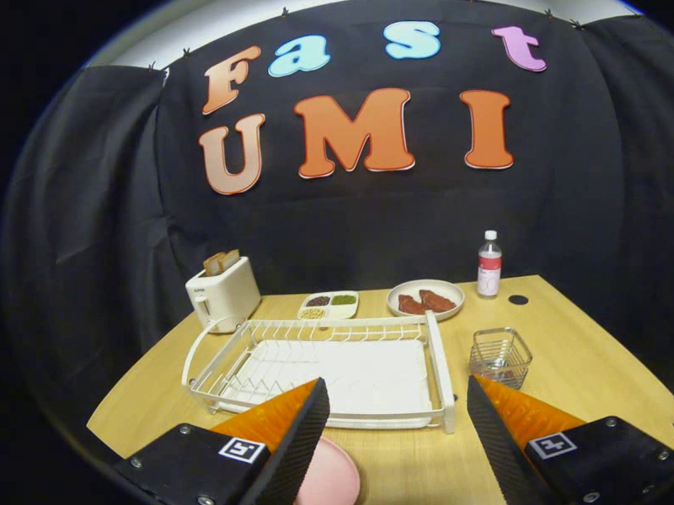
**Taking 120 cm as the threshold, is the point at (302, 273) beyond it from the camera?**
no

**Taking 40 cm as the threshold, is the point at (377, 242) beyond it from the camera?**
yes

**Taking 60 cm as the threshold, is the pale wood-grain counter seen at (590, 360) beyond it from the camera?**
no

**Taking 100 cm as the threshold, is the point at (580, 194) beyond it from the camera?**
no

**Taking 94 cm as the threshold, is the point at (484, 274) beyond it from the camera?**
no

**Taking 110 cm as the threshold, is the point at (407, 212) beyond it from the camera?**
no

